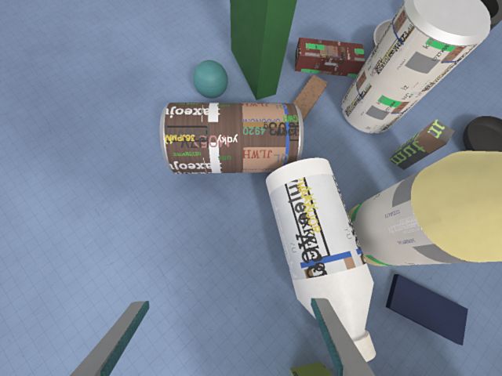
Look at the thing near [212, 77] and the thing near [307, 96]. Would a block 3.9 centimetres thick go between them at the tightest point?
Yep
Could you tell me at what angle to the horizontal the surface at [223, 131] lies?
20°
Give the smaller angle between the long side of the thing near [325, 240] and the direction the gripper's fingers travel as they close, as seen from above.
78°
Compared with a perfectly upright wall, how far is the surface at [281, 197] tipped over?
33°
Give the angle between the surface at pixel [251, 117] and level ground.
2°
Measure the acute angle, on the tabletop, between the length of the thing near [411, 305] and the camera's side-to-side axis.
27°
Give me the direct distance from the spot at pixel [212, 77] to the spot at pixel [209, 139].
9.5 centimetres
